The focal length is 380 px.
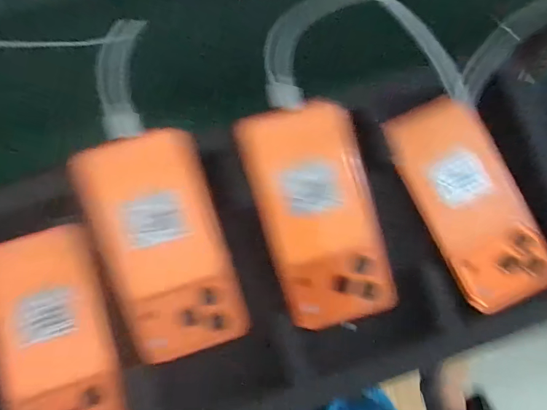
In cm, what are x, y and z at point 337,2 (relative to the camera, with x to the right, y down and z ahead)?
(4.4, -13.8, 26.1)

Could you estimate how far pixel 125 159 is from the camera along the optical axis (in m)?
0.279

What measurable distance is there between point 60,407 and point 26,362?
4.2cm

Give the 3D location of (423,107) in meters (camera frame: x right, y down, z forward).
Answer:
(0.120, -0.078, 0.301)

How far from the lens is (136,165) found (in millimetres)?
281

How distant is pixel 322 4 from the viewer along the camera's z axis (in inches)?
10.48

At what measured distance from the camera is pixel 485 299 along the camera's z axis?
0.918ft

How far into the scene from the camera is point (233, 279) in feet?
0.935

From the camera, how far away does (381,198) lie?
298 millimetres

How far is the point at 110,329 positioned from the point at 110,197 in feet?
0.319

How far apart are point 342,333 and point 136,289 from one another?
0.158 m

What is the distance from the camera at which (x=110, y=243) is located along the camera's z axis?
277mm

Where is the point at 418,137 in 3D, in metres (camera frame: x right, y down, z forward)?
(0.118, -0.055, 0.303)

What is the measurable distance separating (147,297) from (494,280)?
0.854 feet

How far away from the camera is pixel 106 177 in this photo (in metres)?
0.276

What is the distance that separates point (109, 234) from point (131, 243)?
1.6 centimetres

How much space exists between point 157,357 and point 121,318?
0.125 feet

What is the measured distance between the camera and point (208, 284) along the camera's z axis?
28.2 cm
